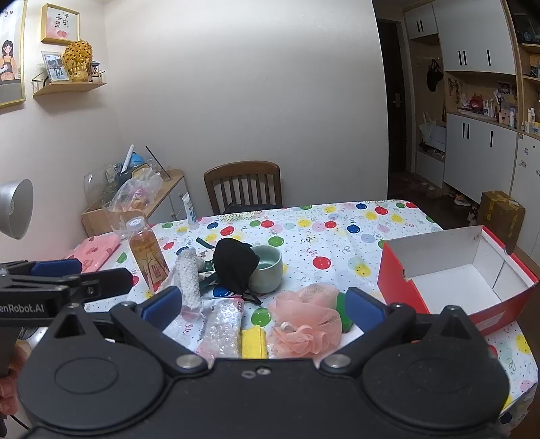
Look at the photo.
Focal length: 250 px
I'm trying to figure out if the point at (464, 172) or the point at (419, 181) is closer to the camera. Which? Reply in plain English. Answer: It looks like the point at (464, 172) is nearer.
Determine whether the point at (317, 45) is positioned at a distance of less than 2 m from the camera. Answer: Yes.
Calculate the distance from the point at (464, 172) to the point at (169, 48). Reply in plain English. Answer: They're about 2.69 m apart.
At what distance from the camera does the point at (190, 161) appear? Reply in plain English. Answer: 1.42 m, roughly.
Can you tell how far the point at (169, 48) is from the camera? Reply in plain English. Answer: Roughly 1.07 m.
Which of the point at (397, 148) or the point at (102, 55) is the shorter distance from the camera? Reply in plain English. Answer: The point at (102, 55) is closest.
